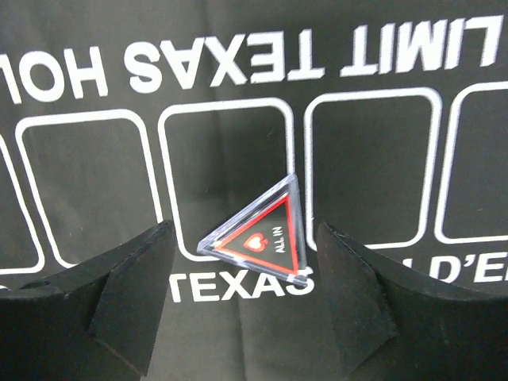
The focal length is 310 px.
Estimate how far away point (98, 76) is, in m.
0.158
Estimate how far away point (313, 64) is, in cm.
15.7
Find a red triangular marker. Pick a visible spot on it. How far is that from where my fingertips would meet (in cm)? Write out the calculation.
Where the fingertips would meet: pixel (246, 228), depth: about 14.9 cm
Red triangular marker: pixel (259, 230), depth: about 18.0 cm
Ahead = object depth - fingertip depth = 18.0 - 14.9 = 3.1 cm
Right of the fingertips: about 0.7 cm
Down from the fingertips: about 0.5 cm
Distance = sqrt(ahead^2 + right^2 + down^2) = sqrt(3.1^2 + 0.7^2 + 0.5^2) = 3.2 cm
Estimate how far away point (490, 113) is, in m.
0.165
